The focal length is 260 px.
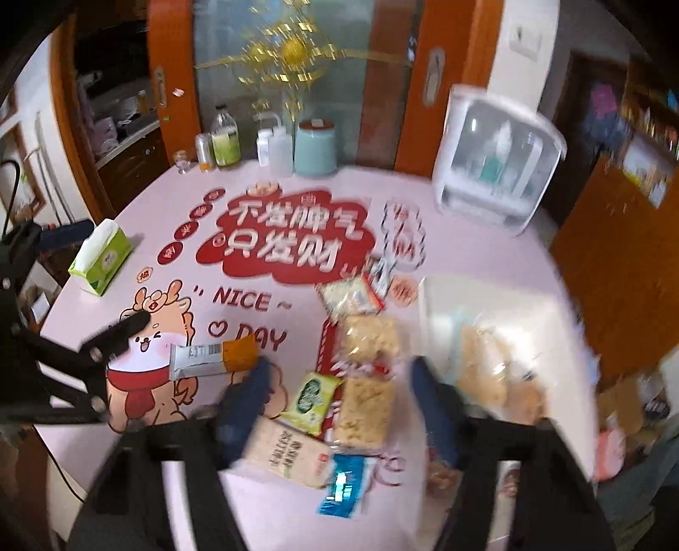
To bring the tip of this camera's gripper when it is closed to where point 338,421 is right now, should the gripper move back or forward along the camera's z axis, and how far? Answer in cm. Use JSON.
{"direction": "forward", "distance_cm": 13.1}

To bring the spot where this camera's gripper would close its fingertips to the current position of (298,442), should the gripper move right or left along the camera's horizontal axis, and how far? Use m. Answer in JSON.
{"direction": "left", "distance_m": 0.047}

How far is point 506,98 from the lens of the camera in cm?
41.0

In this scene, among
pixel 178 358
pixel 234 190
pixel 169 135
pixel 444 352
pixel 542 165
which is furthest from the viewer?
pixel 169 135

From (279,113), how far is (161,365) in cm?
67.4

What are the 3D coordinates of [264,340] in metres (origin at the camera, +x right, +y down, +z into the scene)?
(-0.103, 0.066, 0.338)

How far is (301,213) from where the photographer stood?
1.689 ft

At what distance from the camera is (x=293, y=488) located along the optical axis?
22.6cm

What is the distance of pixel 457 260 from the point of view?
0.466 m

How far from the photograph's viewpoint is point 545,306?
1.032 feet

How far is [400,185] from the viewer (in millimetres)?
621

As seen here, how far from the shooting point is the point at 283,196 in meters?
0.553

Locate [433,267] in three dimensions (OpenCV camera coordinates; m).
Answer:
(0.168, -0.045, 0.448)

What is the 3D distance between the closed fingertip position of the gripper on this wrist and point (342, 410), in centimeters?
17.0

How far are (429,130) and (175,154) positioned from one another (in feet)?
2.399

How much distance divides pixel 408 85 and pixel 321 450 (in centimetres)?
75.9

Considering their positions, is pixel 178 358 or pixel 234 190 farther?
pixel 234 190

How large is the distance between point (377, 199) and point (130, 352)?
579 mm

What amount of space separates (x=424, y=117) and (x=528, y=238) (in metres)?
0.421

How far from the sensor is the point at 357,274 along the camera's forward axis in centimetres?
42.1

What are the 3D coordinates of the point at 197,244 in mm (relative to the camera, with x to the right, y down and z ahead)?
(-275, -92, 442)

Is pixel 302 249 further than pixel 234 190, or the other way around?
pixel 234 190

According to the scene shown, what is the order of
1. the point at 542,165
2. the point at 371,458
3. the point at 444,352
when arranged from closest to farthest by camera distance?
the point at 371,458
the point at 444,352
the point at 542,165

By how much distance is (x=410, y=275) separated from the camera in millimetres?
431

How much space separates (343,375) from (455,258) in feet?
1.042

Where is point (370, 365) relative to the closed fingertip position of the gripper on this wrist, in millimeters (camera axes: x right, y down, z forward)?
(38, 59, 199)

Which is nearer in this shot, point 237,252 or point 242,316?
point 242,316
